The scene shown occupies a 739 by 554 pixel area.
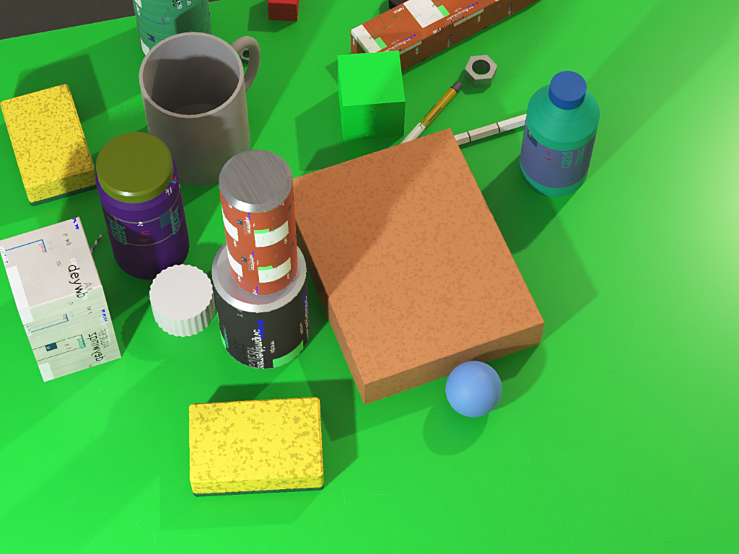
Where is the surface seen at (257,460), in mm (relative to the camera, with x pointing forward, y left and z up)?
(1383, 88, -144)

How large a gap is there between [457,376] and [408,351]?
45 mm

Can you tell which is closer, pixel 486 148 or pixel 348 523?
pixel 348 523

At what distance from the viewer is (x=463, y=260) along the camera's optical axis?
57.59 inches

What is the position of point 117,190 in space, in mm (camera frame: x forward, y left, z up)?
(1377, 197, 67)

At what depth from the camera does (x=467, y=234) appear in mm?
1475

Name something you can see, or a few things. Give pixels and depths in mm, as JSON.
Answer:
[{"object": "pen", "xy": [434, 112], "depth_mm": 1572}, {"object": "can", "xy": [259, 221], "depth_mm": 1264}]

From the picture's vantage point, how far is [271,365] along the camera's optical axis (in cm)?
144.9

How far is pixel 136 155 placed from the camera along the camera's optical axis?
1392 mm

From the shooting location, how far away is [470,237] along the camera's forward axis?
1.473 m

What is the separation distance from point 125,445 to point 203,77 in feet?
1.106

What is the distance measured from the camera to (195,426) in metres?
1.397

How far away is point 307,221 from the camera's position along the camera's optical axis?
148.0cm

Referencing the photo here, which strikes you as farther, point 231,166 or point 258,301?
point 258,301

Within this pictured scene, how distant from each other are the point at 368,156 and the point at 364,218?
62 millimetres

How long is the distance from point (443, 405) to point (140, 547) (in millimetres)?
270

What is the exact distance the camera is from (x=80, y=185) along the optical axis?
1.527 metres

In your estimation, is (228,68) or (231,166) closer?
(231,166)
